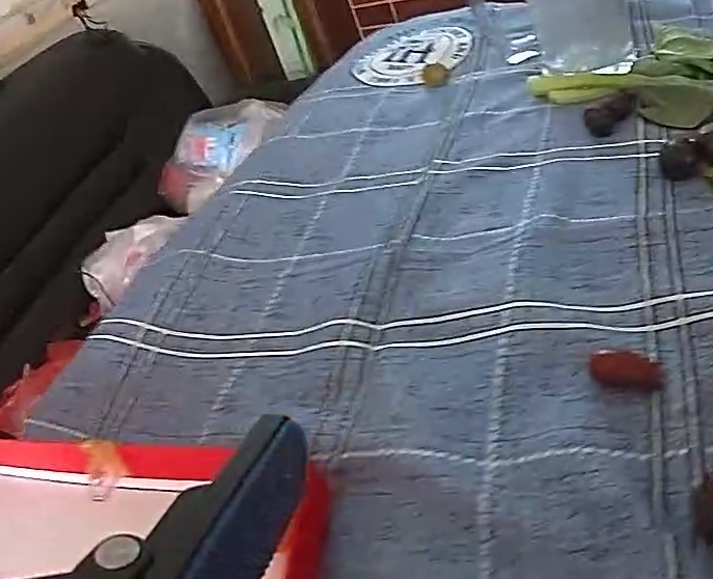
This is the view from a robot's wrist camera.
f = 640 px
(1) The spot at pixel 59,35 or the red box at 23,480, farther from camera?
Solution: The spot at pixel 59,35.
(2) Depth estimate for the spot at pixel 543,63, please. (in mm)
Solution: 468 mm.
(3) which one closer to camera, the spot at pixel 10,66 or the spot at pixel 567,492?
Solution: The spot at pixel 567,492.
(4) In this photo, does the spot at pixel 413,575 lie less than 100 mm from the point the shot was taken from? True or false?
Solution: False.
(5) How far is it from the red box at 23,480 over to the spot at pixel 567,492 in mm?
Solution: 303 mm.
(6) what depth is the spot at pixel 104,451 at
(in mm)
Solution: 290 mm.
(7) Between the spot at pixel 413,575 and the spot at pixel 104,451, what's the distance in mm?
Solution: 161 mm.
